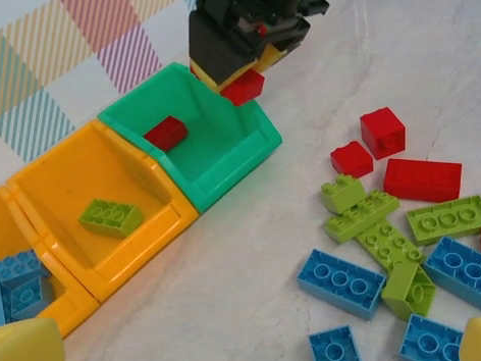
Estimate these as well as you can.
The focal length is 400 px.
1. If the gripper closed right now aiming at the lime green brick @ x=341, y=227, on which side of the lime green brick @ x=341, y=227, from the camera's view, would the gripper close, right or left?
left
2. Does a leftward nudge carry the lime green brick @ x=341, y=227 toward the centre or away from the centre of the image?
toward the centre
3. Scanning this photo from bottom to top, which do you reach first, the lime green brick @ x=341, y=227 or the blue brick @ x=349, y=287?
the blue brick
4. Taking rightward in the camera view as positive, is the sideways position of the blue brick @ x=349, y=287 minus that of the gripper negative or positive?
positive
